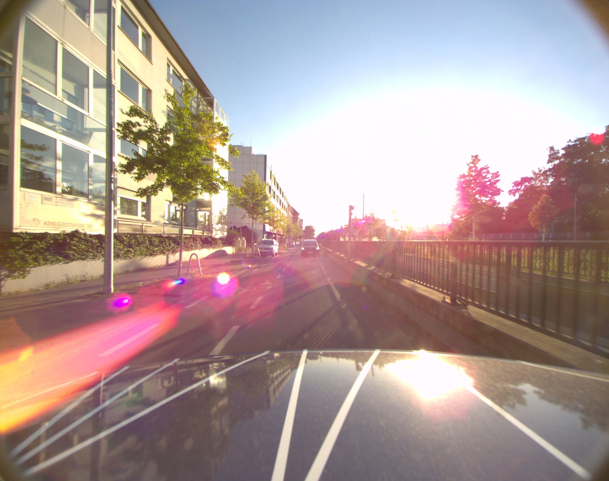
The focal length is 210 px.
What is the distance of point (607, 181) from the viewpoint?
34614 millimetres

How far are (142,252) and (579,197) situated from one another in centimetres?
5760

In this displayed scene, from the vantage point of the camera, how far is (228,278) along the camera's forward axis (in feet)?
31.0

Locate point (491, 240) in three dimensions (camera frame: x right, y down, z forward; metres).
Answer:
(41.89, -0.44, 48.24)

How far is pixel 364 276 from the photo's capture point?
8.08m

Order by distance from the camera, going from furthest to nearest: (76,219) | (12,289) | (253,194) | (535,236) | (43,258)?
(535,236) → (253,194) → (76,219) → (43,258) → (12,289)

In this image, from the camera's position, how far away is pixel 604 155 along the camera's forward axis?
1435 inches

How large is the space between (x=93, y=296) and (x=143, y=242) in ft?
16.1

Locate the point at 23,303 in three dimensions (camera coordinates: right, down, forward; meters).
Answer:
(-6.60, 1.42, 5.01)

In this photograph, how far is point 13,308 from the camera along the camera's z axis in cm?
467

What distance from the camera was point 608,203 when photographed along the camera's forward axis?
34.6 metres

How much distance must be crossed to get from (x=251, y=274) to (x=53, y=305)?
642 centimetres

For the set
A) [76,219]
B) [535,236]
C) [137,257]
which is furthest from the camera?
[535,236]

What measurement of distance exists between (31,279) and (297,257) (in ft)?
53.5

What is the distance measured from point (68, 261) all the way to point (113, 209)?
2.93 meters

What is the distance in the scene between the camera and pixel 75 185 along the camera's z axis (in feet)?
27.8

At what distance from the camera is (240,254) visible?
20343 millimetres

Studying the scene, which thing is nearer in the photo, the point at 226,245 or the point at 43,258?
the point at 43,258

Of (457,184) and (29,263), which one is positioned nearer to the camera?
(29,263)

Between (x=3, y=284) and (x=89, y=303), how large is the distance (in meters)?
2.01

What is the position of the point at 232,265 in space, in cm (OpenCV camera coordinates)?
(-465, 143, 1356)

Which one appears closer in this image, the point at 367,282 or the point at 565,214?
the point at 367,282

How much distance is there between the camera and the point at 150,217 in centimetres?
1232
